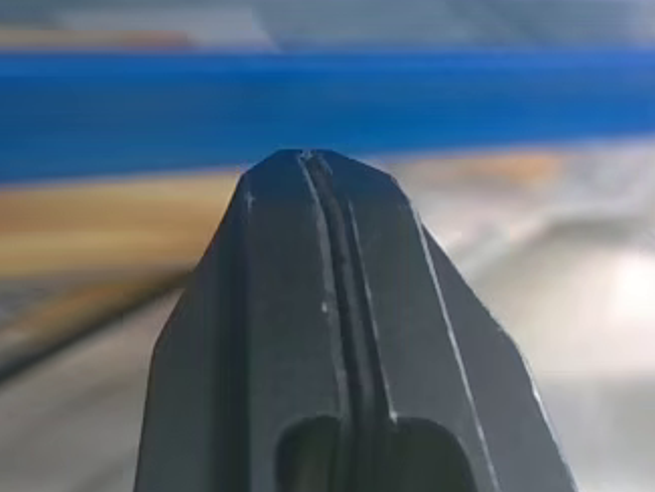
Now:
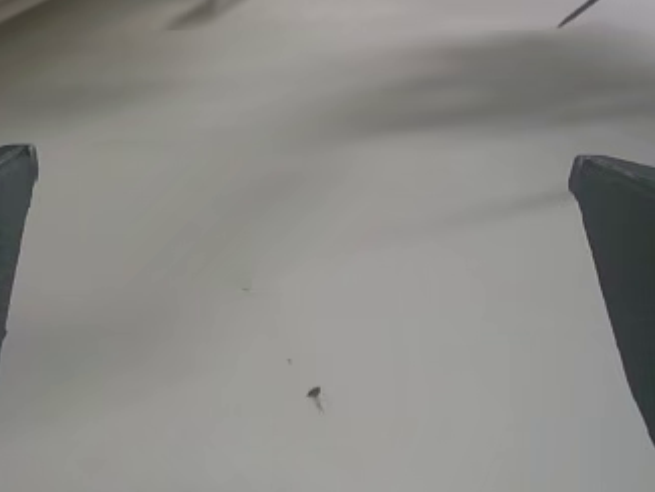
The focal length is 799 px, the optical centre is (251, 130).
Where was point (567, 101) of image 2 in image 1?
out of view
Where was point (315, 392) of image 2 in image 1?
out of view
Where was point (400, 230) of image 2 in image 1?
out of view
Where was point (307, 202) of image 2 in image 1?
out of view
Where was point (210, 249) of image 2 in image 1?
out of view
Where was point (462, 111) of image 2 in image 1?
out of view
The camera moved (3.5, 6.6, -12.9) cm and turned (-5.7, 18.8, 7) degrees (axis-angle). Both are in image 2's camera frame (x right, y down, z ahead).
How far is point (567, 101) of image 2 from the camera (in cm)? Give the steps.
In image 1: out of view, so can't triangulate
Estimated depth ≈ 35.4 cm
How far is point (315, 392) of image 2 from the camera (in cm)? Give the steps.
In image 1: out of view, so can't triangulate
Estimated depth ≈ 21.9 cm
